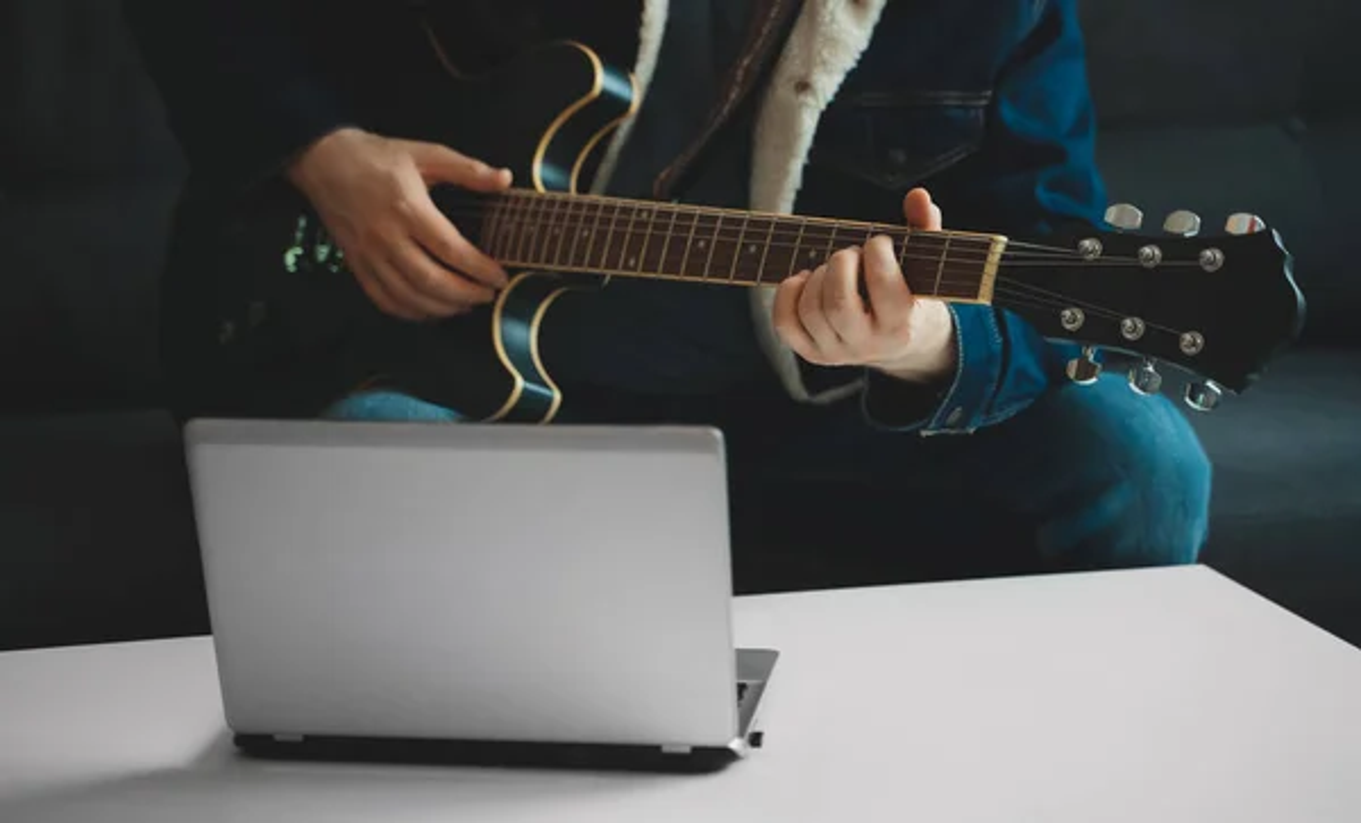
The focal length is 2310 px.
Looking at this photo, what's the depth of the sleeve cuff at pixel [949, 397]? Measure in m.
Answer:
1.80 m or so.
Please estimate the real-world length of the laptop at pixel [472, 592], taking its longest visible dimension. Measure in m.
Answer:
Looks like 0.35 m.
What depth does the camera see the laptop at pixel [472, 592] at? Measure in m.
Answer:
1.37 m, roughly.
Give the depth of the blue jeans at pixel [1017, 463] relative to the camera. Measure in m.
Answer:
I'd say 1.98 m.
